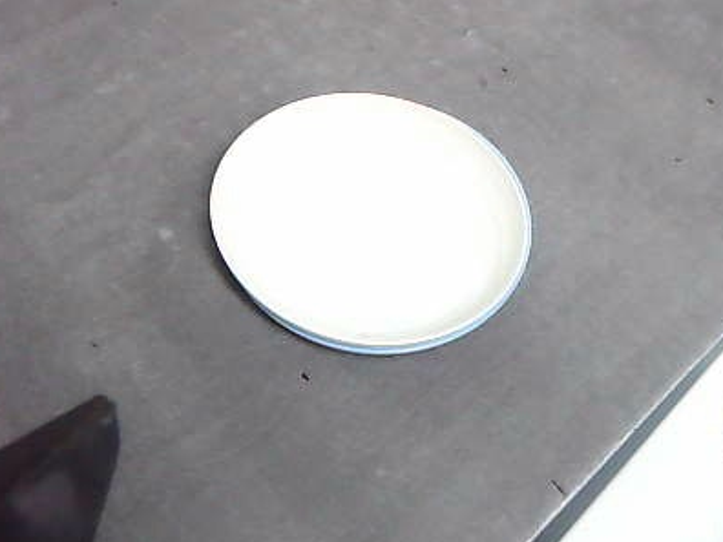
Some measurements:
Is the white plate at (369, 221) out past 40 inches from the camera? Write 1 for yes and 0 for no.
0
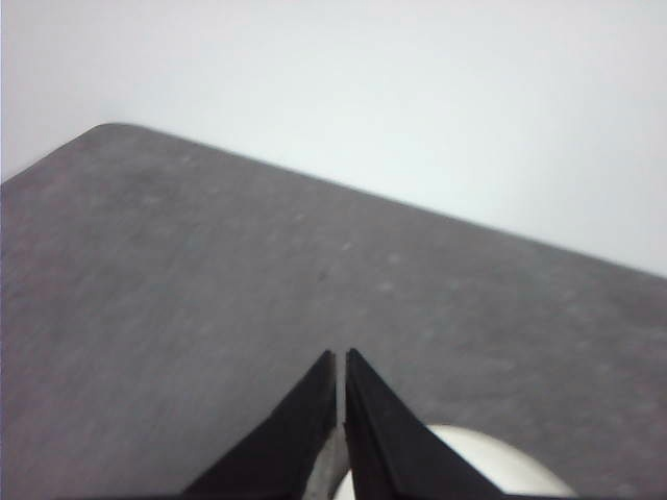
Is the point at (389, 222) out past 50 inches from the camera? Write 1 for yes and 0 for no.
0
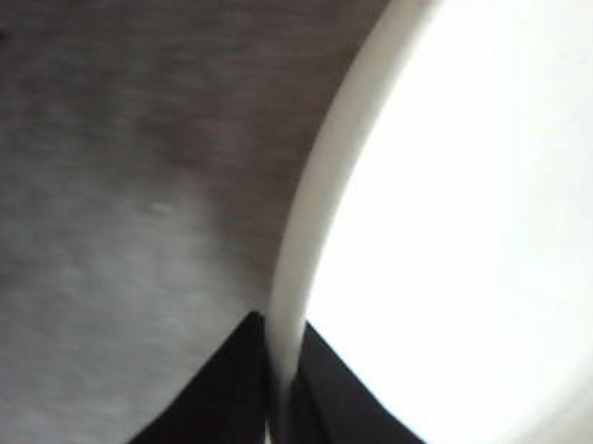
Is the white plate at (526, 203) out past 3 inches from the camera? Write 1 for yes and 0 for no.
1
